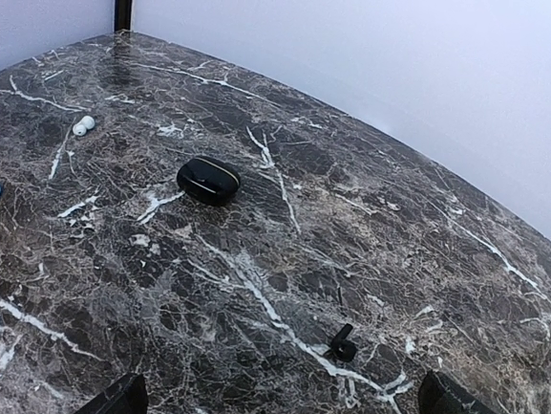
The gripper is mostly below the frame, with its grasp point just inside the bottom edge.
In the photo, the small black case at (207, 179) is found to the left of the gripper.
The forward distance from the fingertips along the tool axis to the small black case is twenty centimetres.
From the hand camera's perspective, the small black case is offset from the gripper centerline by one centimetre up.
